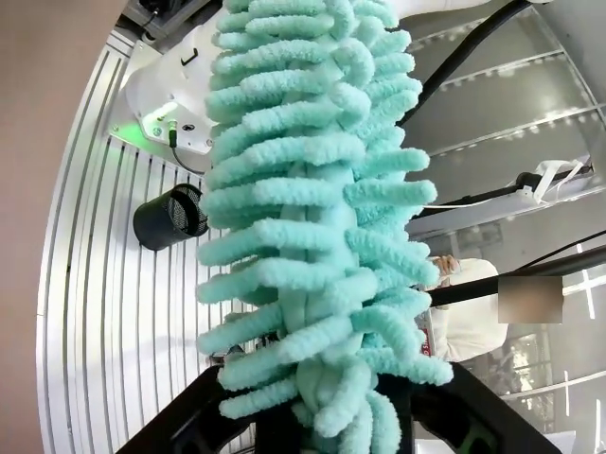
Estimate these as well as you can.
From where the camera stands, is the surface at (91, 28) or the surface at (491, 125) closer?
[A] the surface at (491, 125)
[B] the surface at (91, 28)
B
In this picture, how far from the camera is the surface at (522, 160)?
[A] 119.6 centimeters
[B] 200.0 centimeters
B
How far does the surface at (183, 150) lie from the point of view of this shot?
[A] 159.2 centimeters
[B] 27.4 centimeters
[C] 88.6 centimeters
[D] 49.3 centimeters
D
